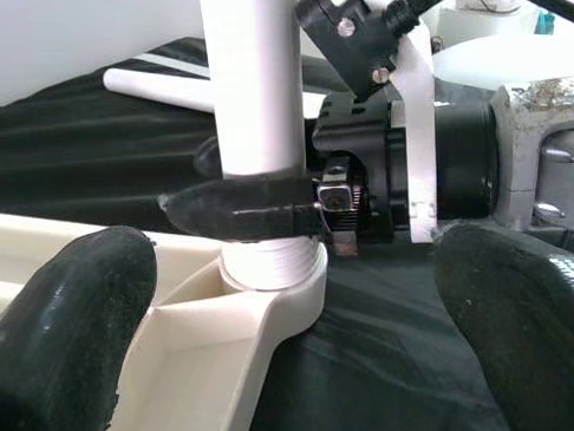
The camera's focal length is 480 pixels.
[request] I'd like to know the distance between the corner socket at column 273, row 283 and pixel column 272, row 326. Answer in cm.
[reply] 2.2
[request] Give me the range from the camera to pixel column 272, row 326. Answer in cm.
[reply] 22.6
[request] Give the 3D distance separating pixel column 78, row 314 and pixel column 430, row 422. Answer in cm.
[reply] 18.3
[request] Camera-to-corner socket at column 273, row 283 range in cm?
[reply] 22.1
[request] distance camera pixel column 63, row 320
Answer in cm.
[reply] 6.3
[request] Answer this for the image: pixel column 252, row 330 closer to the camera than pixel column 220, row 33? (yes/no)
[reply] No
